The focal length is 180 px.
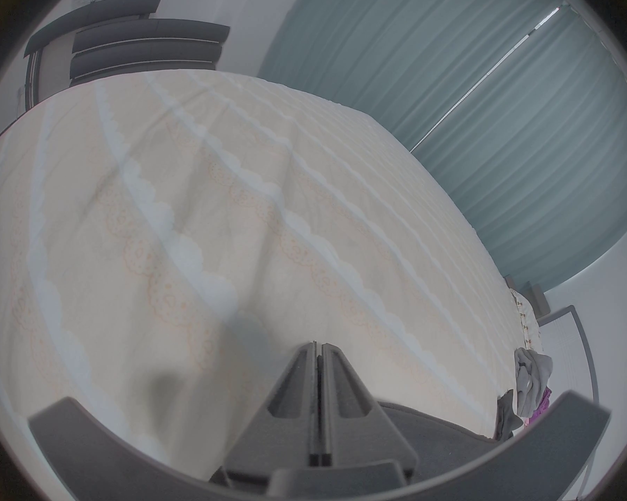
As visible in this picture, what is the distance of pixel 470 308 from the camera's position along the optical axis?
0.767 feet

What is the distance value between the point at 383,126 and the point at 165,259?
146.8 cm

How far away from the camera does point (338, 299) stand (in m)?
0.117

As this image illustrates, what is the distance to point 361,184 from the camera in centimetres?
22.7

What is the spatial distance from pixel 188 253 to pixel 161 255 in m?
0.014

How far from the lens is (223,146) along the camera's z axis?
0.140 m

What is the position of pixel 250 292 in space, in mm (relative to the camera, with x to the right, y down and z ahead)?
(-33, 22, 91)

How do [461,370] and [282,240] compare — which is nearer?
[282,240]

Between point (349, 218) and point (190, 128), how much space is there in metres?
0.178

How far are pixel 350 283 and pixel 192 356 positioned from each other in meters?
0.106

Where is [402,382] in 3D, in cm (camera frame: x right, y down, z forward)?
(6.5, 9.7, 10.5)

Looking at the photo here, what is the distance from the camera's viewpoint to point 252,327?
0.082m

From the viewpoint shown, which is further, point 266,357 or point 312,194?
point 312,194

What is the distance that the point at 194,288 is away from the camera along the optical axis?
0.077 metres

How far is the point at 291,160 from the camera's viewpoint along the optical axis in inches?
6.92

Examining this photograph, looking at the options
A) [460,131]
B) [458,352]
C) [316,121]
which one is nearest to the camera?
[458,352]

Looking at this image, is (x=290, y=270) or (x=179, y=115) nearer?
(x=290, y=270)

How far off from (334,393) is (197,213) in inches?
4.55

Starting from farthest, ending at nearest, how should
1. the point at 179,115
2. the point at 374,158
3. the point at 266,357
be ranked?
the point at 374,158
the point at 179,115
the point at 266,357

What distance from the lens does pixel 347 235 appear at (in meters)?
0.156

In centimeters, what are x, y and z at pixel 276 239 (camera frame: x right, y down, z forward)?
(-2.4, -0.7, 11.7)

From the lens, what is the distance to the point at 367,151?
1.121 feet

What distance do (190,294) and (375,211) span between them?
199 millimetres
